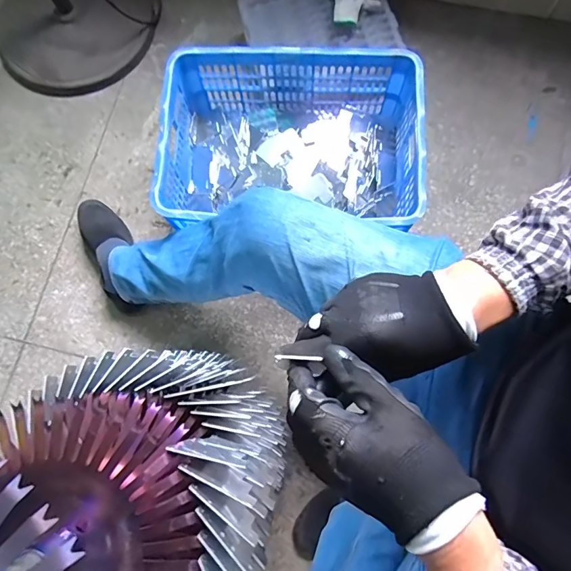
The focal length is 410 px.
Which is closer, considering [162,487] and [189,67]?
[162,487]

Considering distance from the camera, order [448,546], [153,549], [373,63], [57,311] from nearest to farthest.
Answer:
1. [448,546]
2. [153,549]
3. [373,63]
4. [57,311]

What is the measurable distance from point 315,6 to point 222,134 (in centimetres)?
36.0

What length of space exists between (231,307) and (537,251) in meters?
0.653

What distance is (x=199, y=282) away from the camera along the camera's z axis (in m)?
0.651

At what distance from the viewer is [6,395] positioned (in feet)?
2.751

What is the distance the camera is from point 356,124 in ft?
2.880

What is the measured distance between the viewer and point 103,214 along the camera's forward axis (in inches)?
34.25

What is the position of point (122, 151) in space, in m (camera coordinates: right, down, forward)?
(-0.379, -0.311, 0.952)

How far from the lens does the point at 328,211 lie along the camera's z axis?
1.745 ft

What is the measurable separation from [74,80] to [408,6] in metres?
0.811

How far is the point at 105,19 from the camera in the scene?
92.9 centimetres

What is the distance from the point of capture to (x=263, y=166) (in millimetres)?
825

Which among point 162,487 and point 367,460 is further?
point 162,487

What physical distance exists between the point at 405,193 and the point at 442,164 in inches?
9.73

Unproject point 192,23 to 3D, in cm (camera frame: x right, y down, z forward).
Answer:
(-22.9, -64.4, 100.3)

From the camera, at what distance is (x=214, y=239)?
0.598m

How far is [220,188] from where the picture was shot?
84.4 cm

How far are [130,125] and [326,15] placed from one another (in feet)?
1.658

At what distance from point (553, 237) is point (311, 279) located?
267 mm

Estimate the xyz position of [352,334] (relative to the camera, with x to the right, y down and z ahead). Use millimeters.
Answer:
(56, 41, 338)

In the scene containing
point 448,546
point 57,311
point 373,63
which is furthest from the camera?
point 57,311

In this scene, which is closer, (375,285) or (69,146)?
(375,285)
